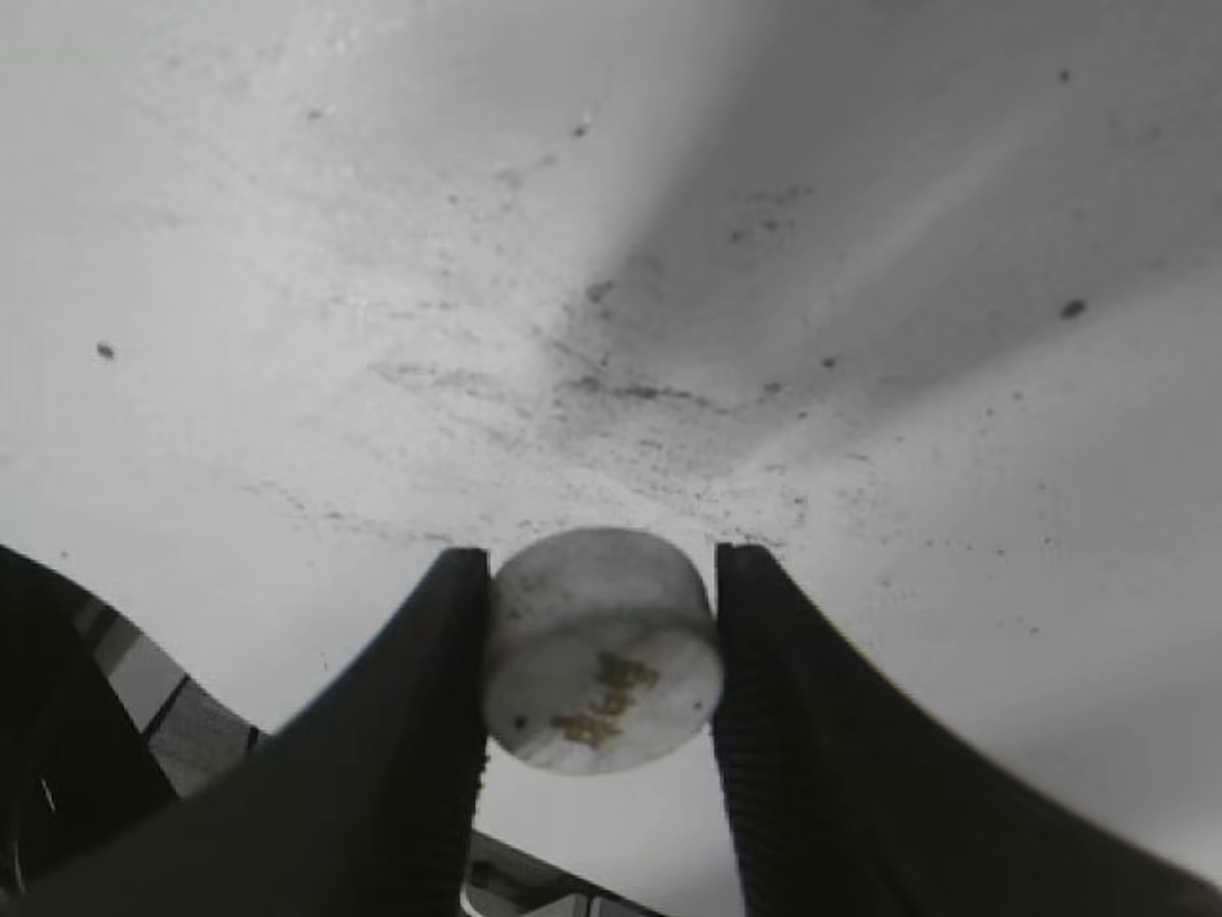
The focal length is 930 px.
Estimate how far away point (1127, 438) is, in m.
0.126
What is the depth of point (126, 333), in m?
0.144
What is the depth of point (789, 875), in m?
0.079
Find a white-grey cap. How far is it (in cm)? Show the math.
Position in the image: (602, 660)
Edge pixels: (603, 528), (603, 774)
Apparent size = 774 - 528 = 246 px
Real size ≈ 2.8 cm
Depth = focal length × real size / apparent size = 930 × 2.8 / 246 = 10.6 cm
